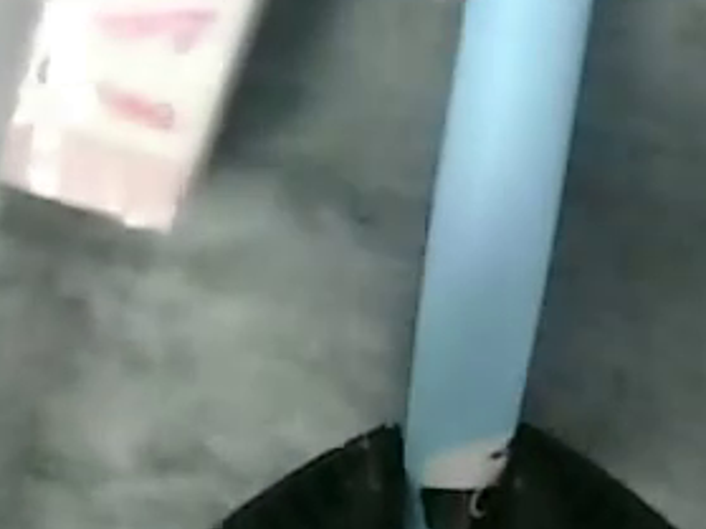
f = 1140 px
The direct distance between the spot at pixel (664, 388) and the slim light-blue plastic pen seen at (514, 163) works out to 3.2 centimeters.
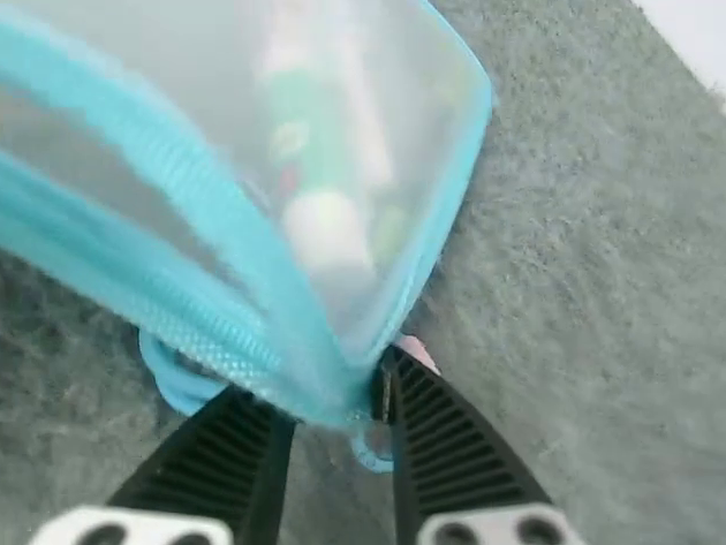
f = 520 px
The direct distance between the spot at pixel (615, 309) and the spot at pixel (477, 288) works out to 7.2 centimeters.
